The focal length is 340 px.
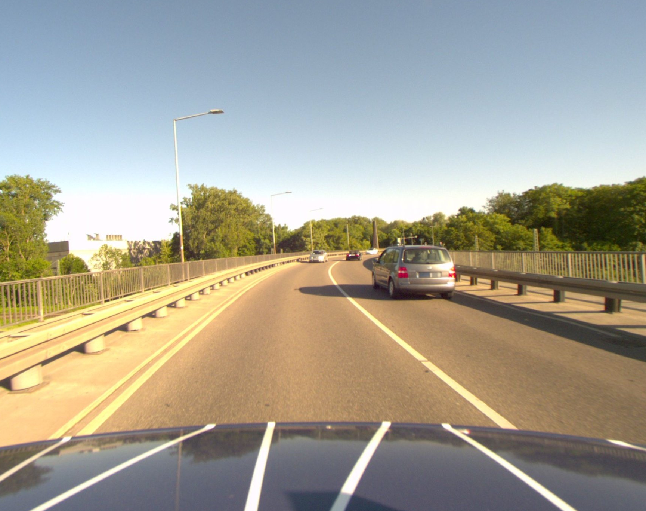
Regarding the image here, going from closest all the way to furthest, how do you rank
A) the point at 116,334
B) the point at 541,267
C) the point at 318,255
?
1. the point at 116,334
2. the point at 541,267
3. the point at 318,255

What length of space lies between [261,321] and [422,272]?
411 centimetres

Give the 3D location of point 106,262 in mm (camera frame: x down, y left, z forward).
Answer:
(1590, 50853, 72447)

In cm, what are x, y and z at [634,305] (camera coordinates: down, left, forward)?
(86, -532, 688)

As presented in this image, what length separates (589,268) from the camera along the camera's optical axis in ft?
38.8

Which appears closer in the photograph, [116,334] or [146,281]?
[116,334]

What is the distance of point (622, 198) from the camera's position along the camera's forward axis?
287 feet

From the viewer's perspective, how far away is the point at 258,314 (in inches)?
343

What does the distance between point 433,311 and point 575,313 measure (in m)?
2.80

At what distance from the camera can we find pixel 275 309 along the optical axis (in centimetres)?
945

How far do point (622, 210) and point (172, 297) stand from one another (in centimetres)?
10512

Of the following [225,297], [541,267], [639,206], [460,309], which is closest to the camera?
[460,309]

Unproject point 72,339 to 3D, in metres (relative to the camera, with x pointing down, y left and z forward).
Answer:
(0.98, 2.94, 3.58)

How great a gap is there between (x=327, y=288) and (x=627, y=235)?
98.4m

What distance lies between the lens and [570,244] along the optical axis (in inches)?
3524

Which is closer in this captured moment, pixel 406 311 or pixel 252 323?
pixel 252 323

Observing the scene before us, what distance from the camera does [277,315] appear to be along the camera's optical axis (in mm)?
8606

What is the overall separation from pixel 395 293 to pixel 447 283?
171cm

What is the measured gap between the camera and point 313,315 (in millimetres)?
8605

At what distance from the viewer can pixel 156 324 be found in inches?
277

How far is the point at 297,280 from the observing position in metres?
17.5

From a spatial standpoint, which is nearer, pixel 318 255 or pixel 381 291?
pixel 381 291

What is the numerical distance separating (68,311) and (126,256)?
77042 millimetres
